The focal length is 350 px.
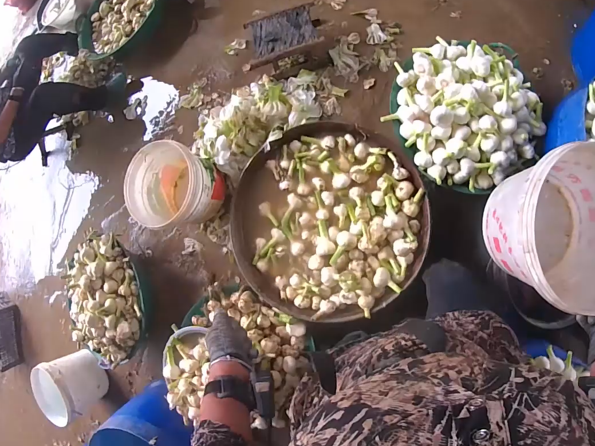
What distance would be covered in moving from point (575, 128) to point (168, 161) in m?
1.401

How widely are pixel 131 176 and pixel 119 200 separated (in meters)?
0.517

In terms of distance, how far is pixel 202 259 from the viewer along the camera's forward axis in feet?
4.680

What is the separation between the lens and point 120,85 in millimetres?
1459

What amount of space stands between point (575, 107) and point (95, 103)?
202.4 centimetres

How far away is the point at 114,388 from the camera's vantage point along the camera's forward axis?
5.248ft

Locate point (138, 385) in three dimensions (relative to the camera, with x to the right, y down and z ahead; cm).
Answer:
(-84.8, 78.0, 152.1)

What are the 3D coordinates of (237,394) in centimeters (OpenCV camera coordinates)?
(-9.0, 23.0, 43.9)

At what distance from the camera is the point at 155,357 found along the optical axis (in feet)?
4.770

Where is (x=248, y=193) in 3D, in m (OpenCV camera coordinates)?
(-0.166, -0.101, 1.180)

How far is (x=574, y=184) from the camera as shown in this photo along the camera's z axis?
0.523 meters

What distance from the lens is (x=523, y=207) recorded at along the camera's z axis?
39.9cm

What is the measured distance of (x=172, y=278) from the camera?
1.415m

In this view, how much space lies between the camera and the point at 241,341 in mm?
539

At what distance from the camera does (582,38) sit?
3.199 feet

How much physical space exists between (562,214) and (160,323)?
151.1 cm
